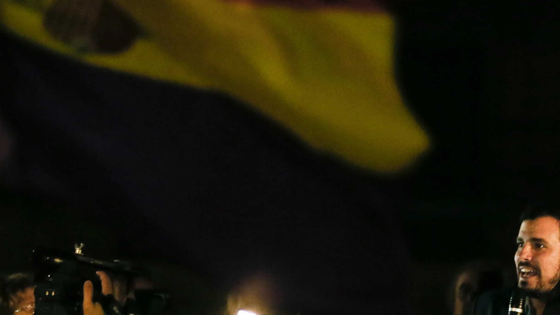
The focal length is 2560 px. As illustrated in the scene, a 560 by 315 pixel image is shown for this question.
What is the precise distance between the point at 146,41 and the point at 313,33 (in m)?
0.52

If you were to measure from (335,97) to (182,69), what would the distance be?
0.49 metres

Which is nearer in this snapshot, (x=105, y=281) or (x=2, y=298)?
(x=105, y=281)

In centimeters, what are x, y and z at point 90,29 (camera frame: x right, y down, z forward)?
(-56, -38, 753)

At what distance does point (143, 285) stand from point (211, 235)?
324 cm

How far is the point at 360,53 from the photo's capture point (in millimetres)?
7880

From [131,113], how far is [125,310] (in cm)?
82

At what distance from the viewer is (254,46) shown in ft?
25.0

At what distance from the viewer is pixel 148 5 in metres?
7.58

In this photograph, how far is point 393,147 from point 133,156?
2.62 ft

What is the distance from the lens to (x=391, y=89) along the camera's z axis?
7818 millimetres

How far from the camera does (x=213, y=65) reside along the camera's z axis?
7.54 meters

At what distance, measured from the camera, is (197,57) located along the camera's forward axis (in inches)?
297

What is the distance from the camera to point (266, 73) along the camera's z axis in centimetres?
758

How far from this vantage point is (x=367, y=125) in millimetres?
7626

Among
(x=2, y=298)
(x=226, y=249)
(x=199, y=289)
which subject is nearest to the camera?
(x=226, y=249)

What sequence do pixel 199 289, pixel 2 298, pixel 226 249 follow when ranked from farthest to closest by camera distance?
1. pixel 199 289
2. pixel 2 298
3. pixel 226 249

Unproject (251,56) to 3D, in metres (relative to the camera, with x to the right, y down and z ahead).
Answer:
(-0.08, -0.30, 7.62)

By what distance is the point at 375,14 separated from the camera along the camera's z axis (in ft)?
26.0

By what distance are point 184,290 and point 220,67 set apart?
11.9 meters

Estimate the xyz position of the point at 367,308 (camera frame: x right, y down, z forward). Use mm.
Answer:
(249, 432, 7285)
